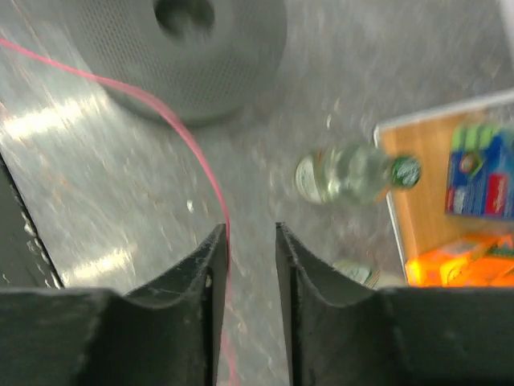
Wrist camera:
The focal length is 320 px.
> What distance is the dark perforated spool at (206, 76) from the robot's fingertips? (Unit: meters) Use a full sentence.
The gap between the jaw tips and the dark perforated spool at (206, 76) is about 0.197 meters.
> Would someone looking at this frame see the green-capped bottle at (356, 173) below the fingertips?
No.
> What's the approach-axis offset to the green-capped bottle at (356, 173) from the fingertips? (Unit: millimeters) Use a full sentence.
Only counting the approach direction, the green-capped bottle at (356, 173) is forward of the fingertip plane by 101 millimeters.
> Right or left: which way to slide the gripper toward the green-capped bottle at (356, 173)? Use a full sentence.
Measured against the claw, the green-capped bottle at (356, 173) lies right.
